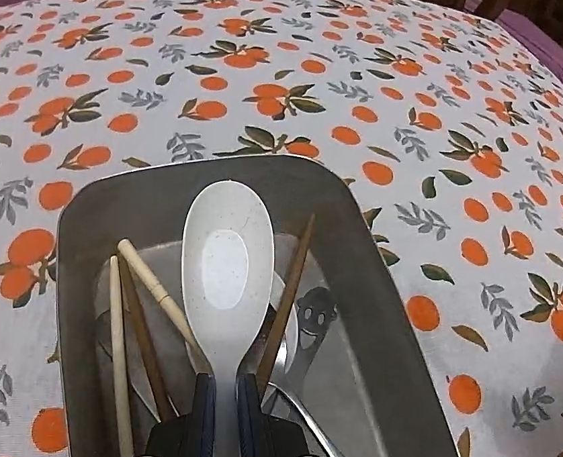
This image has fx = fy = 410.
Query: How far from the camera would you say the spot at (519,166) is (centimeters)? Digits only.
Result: 32.4
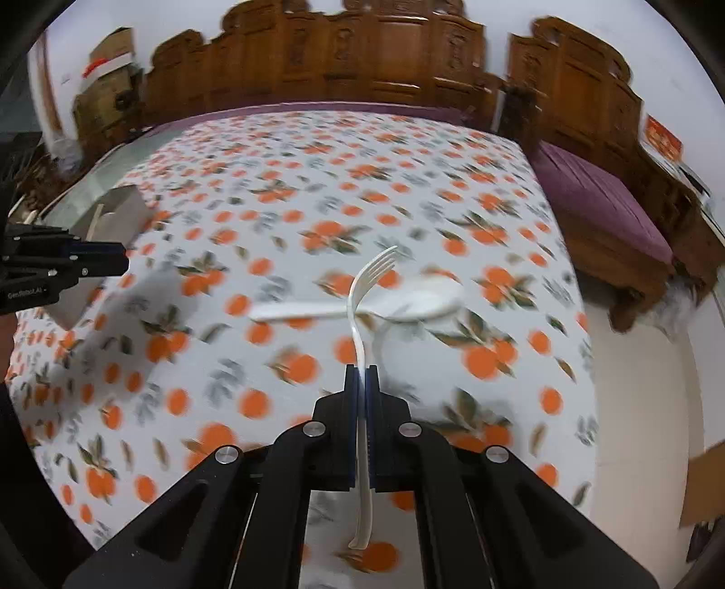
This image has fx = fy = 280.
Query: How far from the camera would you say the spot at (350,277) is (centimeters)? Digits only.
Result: 22.6
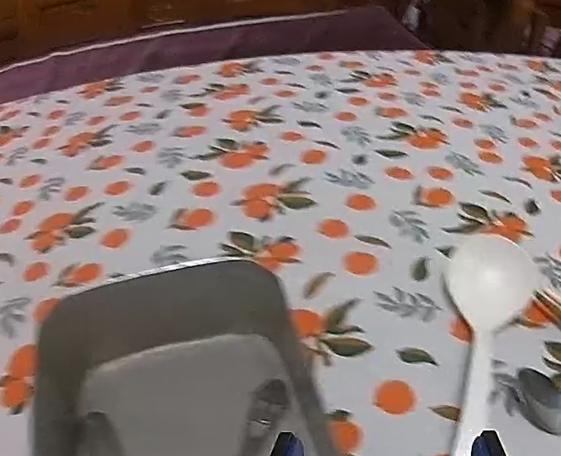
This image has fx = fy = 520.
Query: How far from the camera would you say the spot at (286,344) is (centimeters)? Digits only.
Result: 25.4
